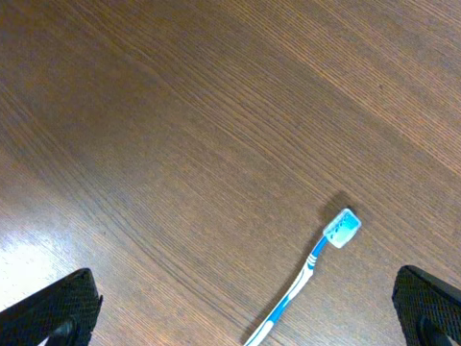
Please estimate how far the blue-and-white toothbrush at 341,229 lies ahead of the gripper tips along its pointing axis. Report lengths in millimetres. 186
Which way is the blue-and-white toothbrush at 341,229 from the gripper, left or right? right
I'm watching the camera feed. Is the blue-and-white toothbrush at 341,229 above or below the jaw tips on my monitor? above
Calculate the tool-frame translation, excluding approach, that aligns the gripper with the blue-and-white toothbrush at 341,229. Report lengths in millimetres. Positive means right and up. 93, -116
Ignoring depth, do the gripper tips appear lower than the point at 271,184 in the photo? yes
